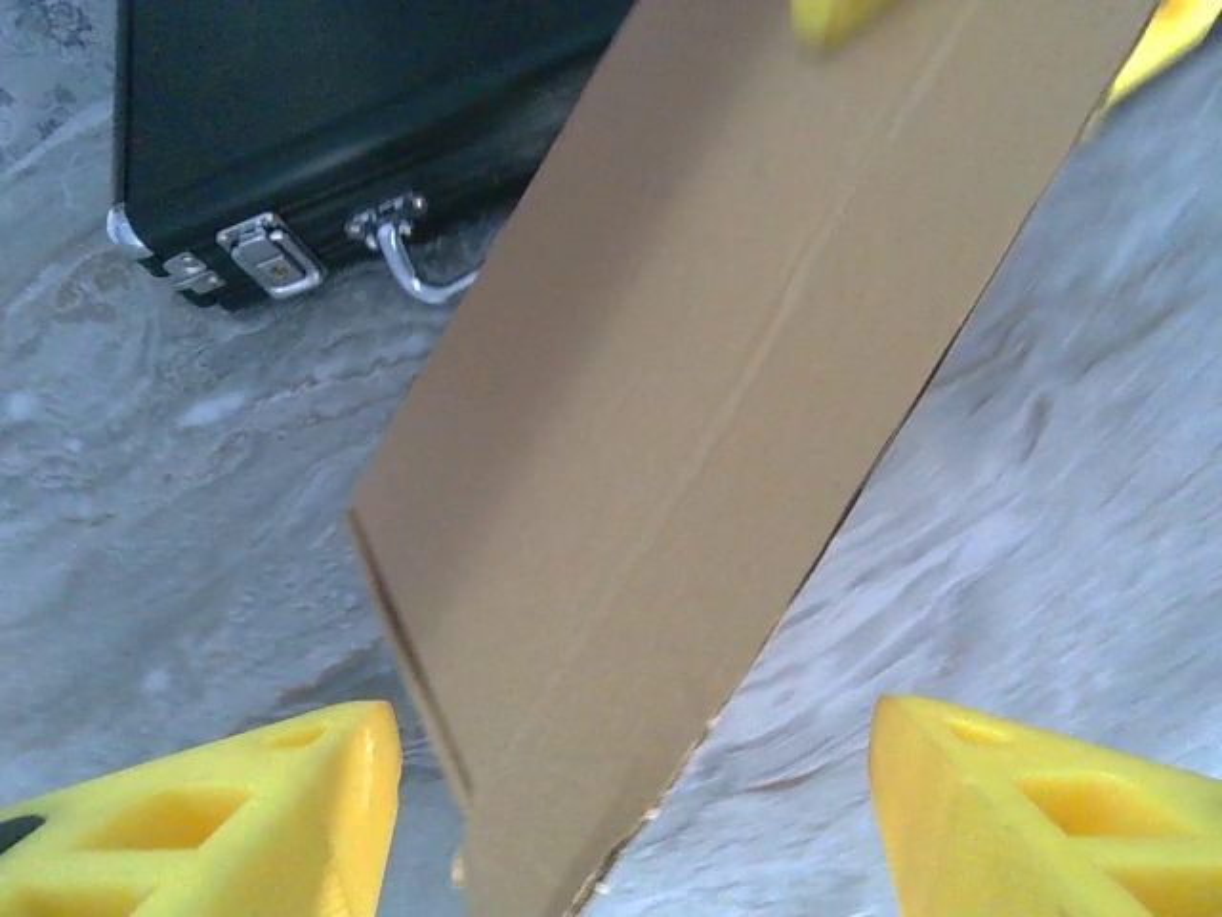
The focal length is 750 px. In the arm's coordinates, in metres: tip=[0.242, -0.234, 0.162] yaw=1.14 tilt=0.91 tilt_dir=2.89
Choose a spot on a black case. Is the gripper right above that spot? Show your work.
Black case: pixel (298, 138)
Where the gripper would land: (741, 783)
Offset right in the image: about -0.144 m
Offset up in the image: about 0.221 m
Image right, in the arm's axes = (cos(yaw), sin(yaw)) = (cos(1.14), sin(1.14)) = (0.418, 0.909)
Image up, in the arm's axes = (-sin(yaw), cos(yaw)) = (-0.909, 0.418)
Move = offset right * image right + offset up * image up = -0.144 * (0.418, 0.909) + 0.221 * (-0.909, 0.418) = (-0.261, -0.039) m
New position = tip + move = (0.242, -0.234) + (-0.261, -0.039) = (-0.019, -0.273) m
Distance to move = sqrt((-0.261)^2 + (-0.039)^2) = 0.264 m
Lined up (within 0.02 m)? 0.264 >= 0.02, so no
